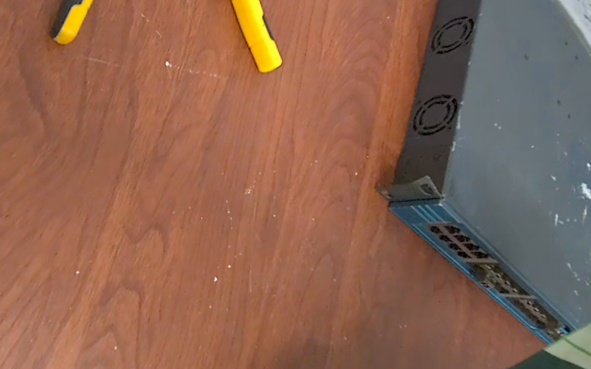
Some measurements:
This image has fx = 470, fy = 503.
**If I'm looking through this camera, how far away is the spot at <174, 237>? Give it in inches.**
~10.3 inches

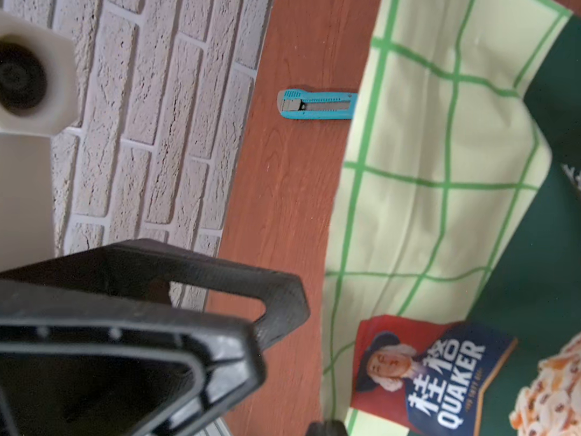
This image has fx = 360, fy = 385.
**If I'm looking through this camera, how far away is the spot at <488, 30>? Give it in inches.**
~3.2 inches

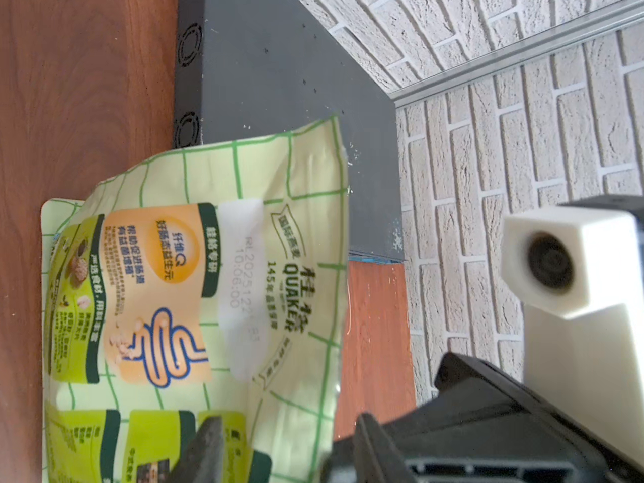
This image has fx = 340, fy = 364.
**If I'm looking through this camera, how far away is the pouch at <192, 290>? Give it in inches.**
~5.3 inches

